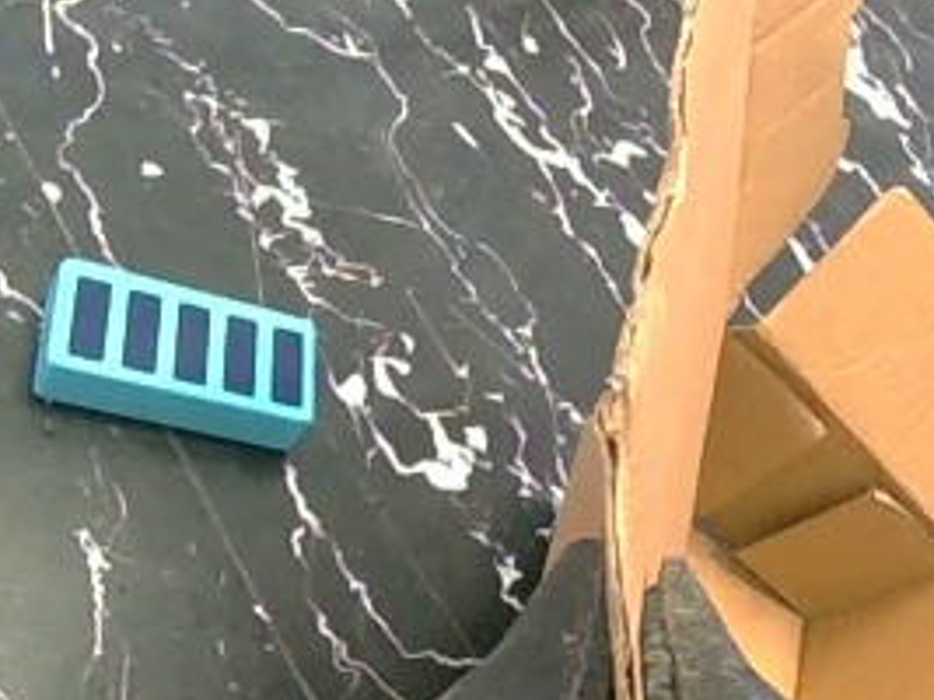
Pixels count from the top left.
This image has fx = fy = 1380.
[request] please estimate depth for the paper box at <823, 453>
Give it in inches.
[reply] 13.0 in
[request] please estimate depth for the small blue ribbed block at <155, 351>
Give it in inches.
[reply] 11.6 in
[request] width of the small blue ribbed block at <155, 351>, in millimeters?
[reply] 32 mm
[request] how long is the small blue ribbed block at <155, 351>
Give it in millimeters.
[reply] 58 mm
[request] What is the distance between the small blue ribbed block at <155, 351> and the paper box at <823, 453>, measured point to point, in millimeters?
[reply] 154 mm
